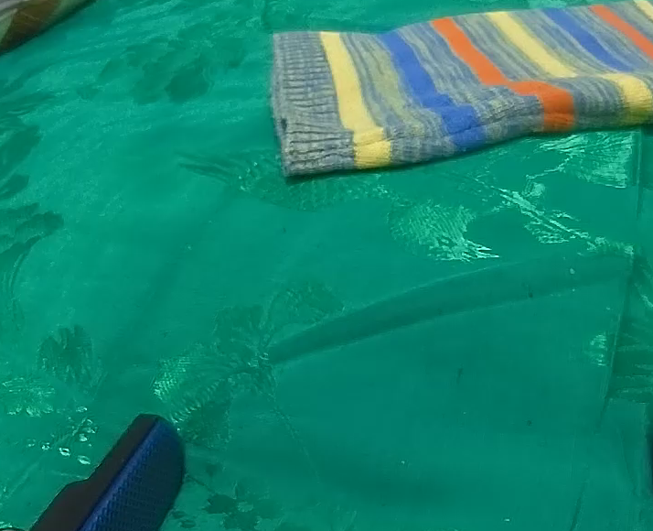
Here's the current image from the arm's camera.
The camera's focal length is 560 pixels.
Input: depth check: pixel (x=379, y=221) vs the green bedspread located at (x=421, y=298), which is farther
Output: pixel (x=379, y=221)
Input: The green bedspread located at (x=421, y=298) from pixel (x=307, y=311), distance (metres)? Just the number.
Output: 0.027
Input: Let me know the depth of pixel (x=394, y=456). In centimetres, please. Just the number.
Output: 10.4
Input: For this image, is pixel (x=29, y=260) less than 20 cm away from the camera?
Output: Yes.
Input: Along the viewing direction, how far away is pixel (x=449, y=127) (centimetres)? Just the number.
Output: 17.4
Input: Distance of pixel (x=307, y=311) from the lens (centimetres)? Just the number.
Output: 13.3
